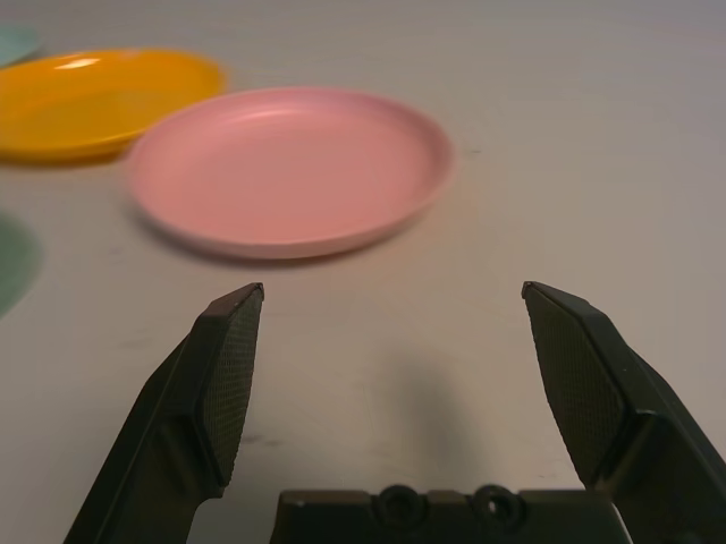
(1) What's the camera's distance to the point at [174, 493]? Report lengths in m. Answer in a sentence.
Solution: The camera sees the point at [174, 493] at a depth of 0.081 metres.
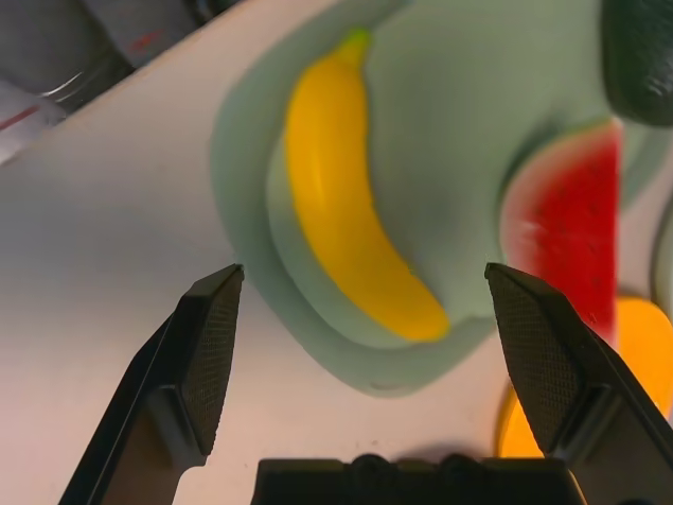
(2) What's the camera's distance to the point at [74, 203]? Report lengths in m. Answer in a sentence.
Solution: The camera sees the point at [74, 203] at a depth of 0.173 metres.
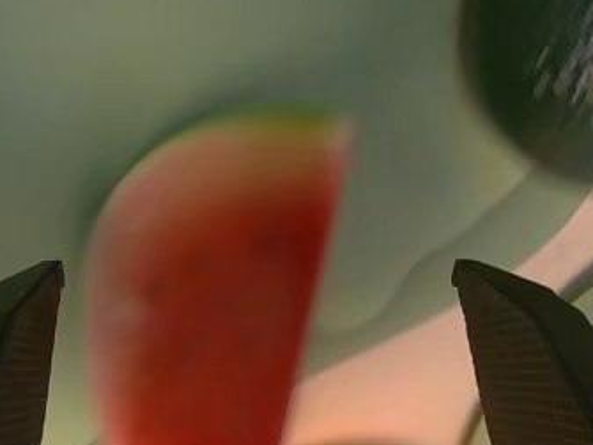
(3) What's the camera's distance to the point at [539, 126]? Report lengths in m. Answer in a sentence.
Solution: The camera sees the point at [539, 126] at a depth of 0.197 metres.
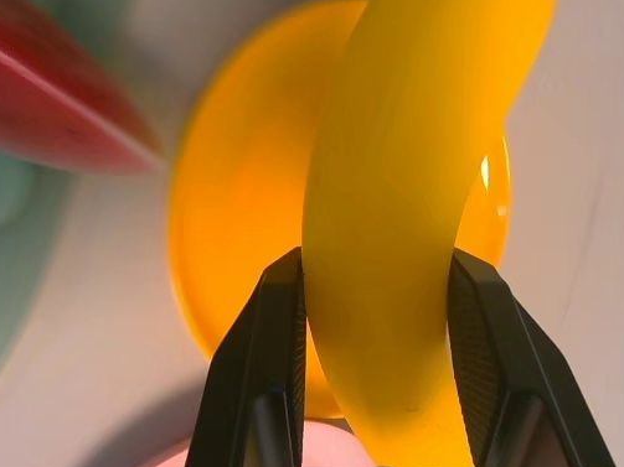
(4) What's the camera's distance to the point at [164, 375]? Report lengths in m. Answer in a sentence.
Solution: The camera sees the point at [164, 375] at a depth of 0.213 metres.
